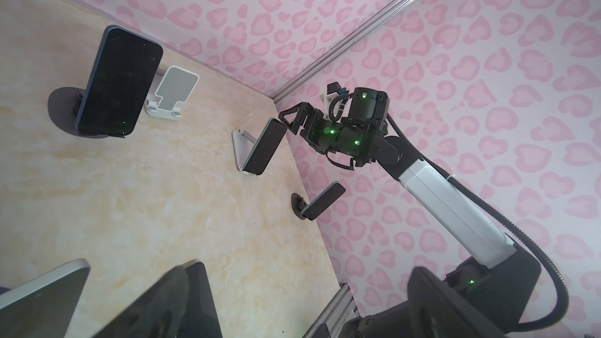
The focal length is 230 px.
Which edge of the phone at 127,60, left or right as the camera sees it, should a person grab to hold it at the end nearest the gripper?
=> right
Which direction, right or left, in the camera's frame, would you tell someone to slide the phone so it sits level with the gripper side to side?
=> right
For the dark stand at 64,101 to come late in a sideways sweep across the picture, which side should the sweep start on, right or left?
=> right
